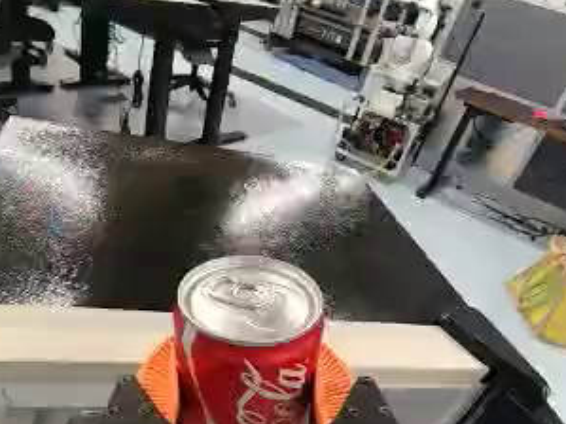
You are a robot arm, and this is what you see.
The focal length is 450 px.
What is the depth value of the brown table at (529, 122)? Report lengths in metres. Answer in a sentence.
Its depth is about 2.77 metres.

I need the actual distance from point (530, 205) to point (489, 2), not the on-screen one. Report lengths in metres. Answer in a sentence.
I get 1.32 metres.

